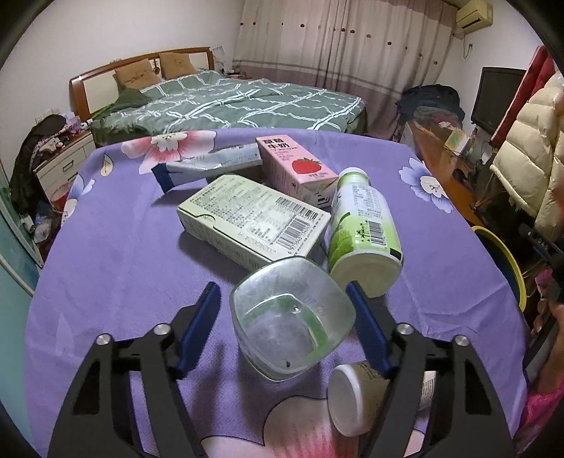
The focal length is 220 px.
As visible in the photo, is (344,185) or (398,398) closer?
(398,398)

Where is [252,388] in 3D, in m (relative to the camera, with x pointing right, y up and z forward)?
(-0.017, -0.099, 0.112)

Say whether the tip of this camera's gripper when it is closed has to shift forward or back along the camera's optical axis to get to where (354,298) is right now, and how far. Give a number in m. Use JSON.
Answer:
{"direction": "back", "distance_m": 0.035}

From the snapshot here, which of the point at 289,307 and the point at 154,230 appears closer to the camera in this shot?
the point at 289,307

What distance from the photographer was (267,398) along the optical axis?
10.8 cm

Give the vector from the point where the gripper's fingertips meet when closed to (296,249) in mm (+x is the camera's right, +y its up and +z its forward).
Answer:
(12, 23, 26)

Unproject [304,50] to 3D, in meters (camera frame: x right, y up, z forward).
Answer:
(0.335, 2.489, 2.169)

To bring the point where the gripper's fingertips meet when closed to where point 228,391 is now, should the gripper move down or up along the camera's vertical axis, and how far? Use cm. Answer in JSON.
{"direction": "down", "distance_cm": 6.6}

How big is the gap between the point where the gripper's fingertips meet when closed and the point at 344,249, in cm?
4.9

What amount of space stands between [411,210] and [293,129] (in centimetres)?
22.6

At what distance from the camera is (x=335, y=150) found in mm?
328

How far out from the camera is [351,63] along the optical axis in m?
2.077

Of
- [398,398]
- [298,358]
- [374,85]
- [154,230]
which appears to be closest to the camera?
[398,398]

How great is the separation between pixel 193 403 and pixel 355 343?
12.1cm

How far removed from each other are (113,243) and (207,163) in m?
0.134

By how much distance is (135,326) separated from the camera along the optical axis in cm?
12.7

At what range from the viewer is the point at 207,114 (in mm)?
902

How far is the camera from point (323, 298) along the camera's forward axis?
0.089 metres

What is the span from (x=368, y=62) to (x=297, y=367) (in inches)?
123.46

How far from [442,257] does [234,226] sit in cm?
23.4

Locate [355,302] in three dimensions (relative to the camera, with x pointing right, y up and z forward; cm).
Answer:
(3.5, -3.3, 9.4)

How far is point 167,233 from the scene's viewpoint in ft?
0.630

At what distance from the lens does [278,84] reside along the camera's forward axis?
5.886 feet

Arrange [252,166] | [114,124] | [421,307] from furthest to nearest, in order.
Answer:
[114,124] > [252,166] > [421,307]

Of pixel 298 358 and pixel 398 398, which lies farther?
pixel 298 358

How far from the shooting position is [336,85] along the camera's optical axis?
92.73 inches

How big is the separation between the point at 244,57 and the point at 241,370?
3.666 metres
